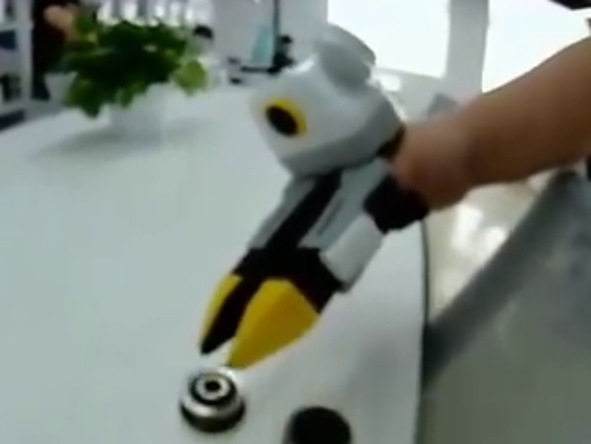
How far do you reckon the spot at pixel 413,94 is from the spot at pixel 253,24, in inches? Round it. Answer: Approx. 87 in.
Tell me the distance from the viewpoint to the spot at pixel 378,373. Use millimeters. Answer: Approx. 283 mm.
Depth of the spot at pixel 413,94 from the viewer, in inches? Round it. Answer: Approx. 191 in.
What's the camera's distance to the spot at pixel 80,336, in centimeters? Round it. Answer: Approx. 27 cm.
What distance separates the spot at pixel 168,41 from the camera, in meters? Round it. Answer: Approx. 0.75 m.
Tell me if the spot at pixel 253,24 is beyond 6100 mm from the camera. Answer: No.
